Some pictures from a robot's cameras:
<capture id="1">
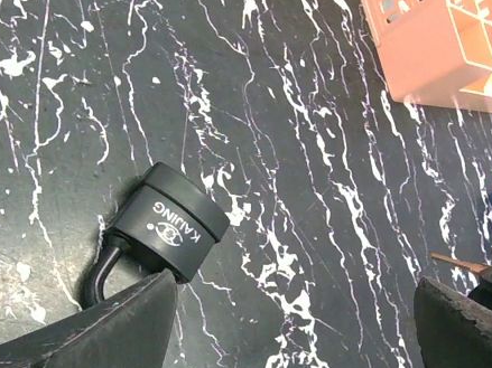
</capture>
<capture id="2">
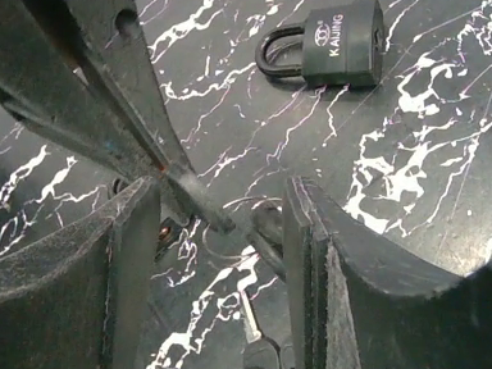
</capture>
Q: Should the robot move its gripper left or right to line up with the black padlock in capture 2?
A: right
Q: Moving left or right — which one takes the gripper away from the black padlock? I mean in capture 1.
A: right
